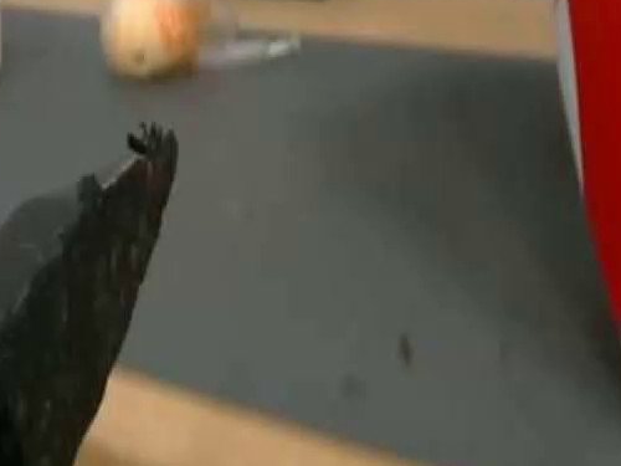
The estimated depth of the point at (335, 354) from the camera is 270 mm.
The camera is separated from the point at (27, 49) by 648 mm.
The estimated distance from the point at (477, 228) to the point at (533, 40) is 301 mm.
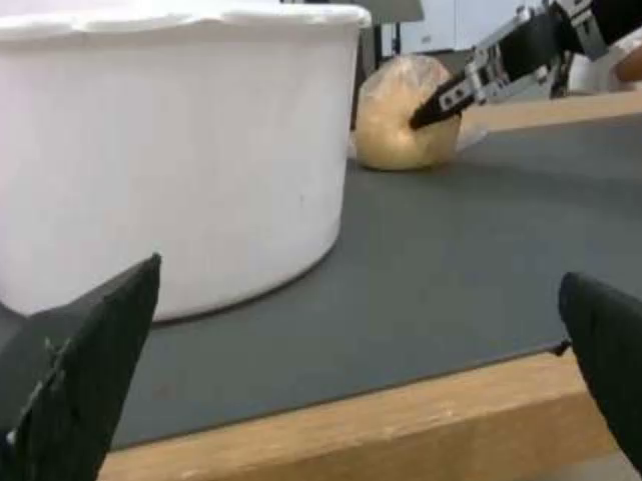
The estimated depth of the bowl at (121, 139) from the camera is 197 mm.
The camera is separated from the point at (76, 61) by 182 mm.
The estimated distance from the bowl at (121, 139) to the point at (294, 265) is 96 mm.
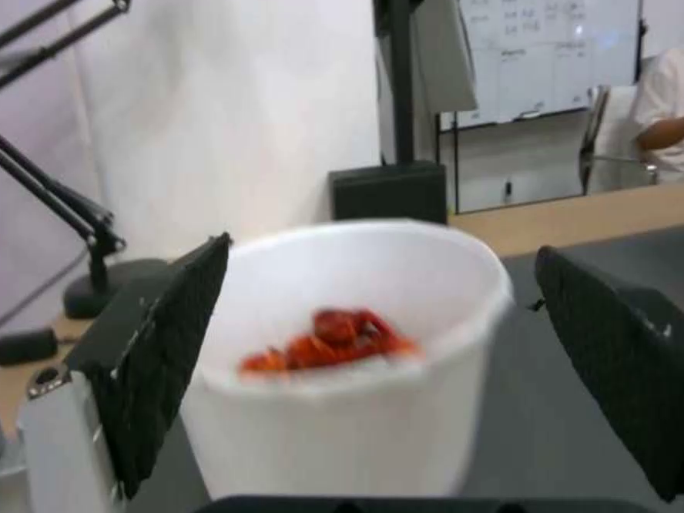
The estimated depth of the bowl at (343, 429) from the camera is 187 mm.
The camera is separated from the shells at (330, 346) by 350 mm.
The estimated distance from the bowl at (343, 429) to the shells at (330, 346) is 163 mm.
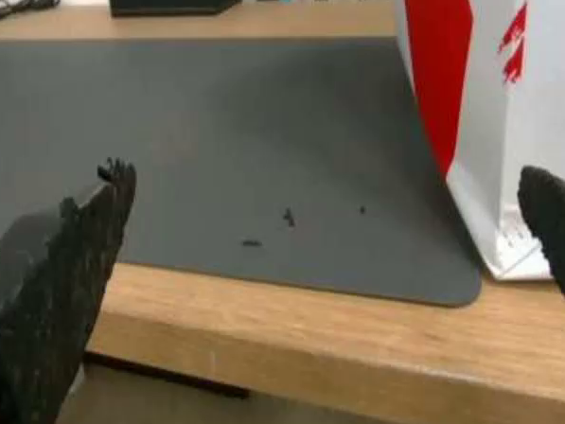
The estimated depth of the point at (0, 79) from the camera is 563 mm.
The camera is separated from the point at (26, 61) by 616 mm.
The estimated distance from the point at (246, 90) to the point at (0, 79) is 329 mm.
